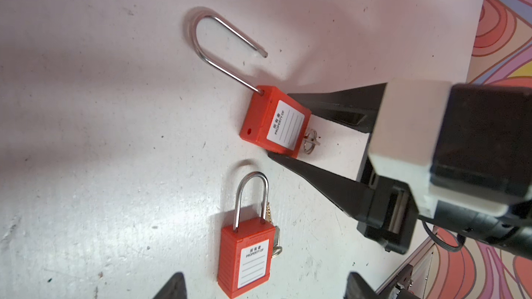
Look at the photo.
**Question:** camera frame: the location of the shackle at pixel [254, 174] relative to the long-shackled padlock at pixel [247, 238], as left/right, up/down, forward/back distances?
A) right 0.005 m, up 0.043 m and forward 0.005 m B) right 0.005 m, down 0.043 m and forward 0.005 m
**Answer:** A) right 0.005 m, up 0.043 m and forward 0.005 m

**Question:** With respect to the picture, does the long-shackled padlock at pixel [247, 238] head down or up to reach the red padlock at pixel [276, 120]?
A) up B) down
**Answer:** A) up

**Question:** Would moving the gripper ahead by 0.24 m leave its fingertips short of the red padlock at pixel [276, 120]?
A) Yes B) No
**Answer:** B) No

